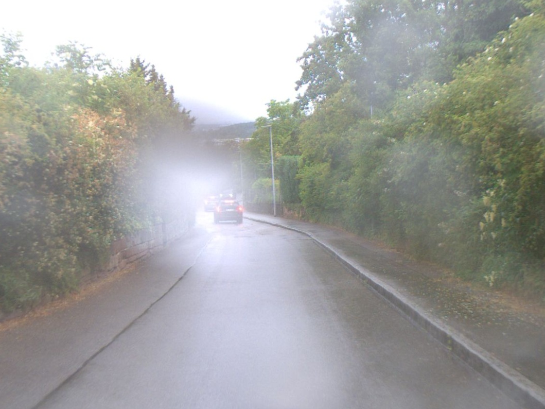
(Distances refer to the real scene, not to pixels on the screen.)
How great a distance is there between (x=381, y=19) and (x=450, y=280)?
1040 cm

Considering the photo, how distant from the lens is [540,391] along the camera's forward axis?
20.6 feet

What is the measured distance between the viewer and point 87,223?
13795mm

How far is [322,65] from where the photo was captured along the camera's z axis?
3486cm

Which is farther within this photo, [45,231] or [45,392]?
[45,231]

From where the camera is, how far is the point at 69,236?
13148 millimetres

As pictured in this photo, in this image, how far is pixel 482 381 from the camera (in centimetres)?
747

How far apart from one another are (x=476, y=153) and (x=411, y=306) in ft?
8.87

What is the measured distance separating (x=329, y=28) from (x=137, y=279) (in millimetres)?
21641

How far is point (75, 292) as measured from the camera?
1407 centimetres

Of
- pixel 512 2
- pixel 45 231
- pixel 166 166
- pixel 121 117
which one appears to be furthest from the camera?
pixel 166 166

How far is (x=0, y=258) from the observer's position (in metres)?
11.3

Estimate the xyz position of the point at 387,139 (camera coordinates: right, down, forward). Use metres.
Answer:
(2.81, -1.51, 20.30)

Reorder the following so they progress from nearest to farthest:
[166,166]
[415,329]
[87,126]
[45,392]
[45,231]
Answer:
1. [45,392]
2. [415,329]
3. [45,231]
4. [87,126]
5. [166,166]

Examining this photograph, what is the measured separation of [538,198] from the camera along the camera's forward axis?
10.8 m

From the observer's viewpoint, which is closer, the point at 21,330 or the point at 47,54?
the point at 21,330

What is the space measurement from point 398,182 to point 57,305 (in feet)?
28.2

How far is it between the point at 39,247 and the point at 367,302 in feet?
17.1

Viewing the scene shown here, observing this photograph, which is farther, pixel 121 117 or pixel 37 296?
pixel 121 117

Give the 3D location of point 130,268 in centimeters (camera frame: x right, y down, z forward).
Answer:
(-334, 142, 1967)

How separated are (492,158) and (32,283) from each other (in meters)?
6.28

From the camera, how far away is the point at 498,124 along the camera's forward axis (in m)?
9.53

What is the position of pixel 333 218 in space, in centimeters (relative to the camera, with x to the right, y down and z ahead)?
(288, 64, 3920)
